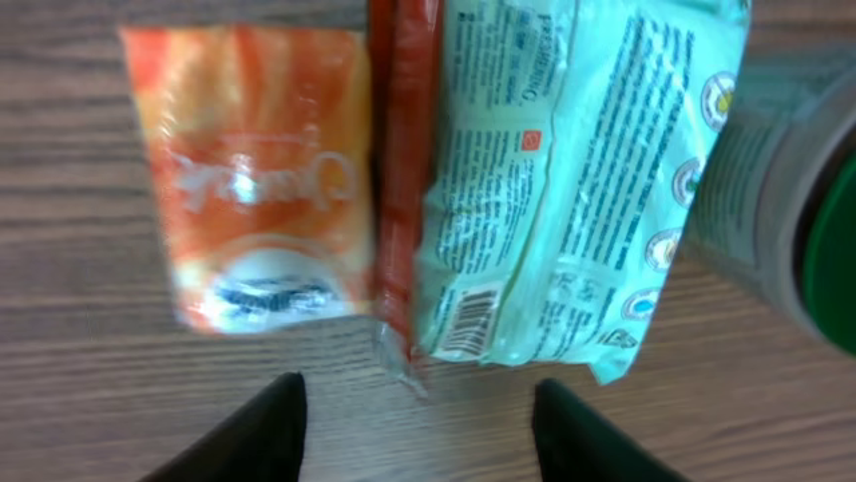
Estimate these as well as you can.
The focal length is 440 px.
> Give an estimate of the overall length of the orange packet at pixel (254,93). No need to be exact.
Roughly 7cm
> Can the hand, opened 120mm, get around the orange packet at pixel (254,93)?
Yes
